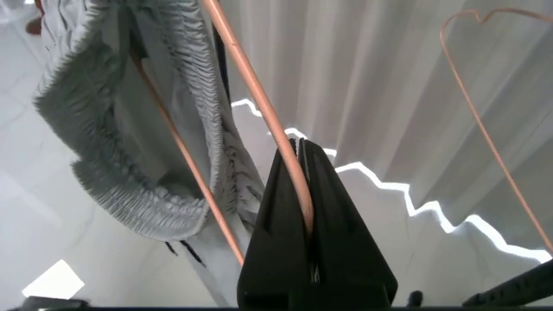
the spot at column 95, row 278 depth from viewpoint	108.6 cm.
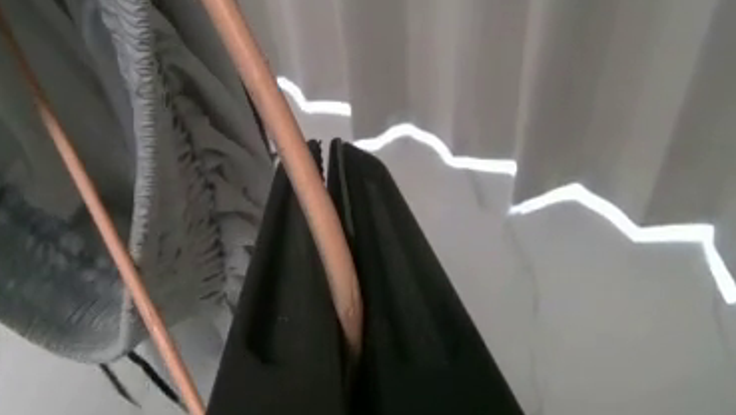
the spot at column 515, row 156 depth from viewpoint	142.1 cm.
